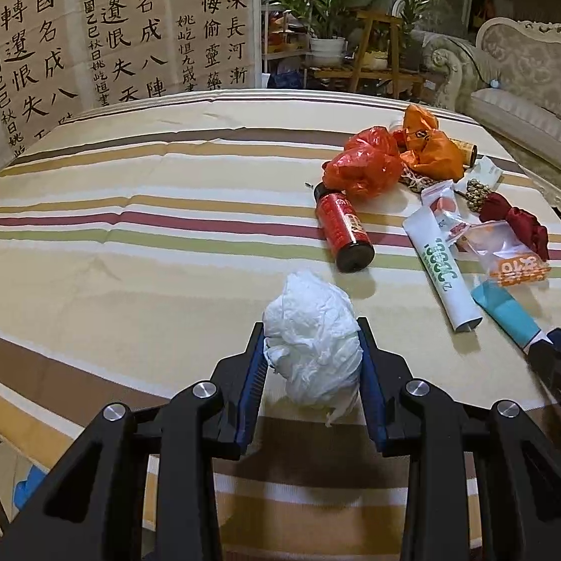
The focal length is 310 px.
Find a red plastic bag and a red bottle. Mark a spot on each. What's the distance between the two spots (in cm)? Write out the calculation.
Red plastic bag: at (368, 168), depth ≈ 19.9 cm
Red bottle: at (349, 240), depth ≈ 16.9 cm
Offset across the image ≈ 5.4 cm
Depth offset = 19.9 - 16.9 = 3.0 cm
Total distance = √(offset across the image² + depth offset²) = √(5.4² + 3.0²) = 6.2 cm
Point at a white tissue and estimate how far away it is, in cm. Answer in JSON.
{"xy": [312, 344], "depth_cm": 9.5}
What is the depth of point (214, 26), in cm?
76.8
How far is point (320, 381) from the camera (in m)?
0.09
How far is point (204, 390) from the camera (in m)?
0.07
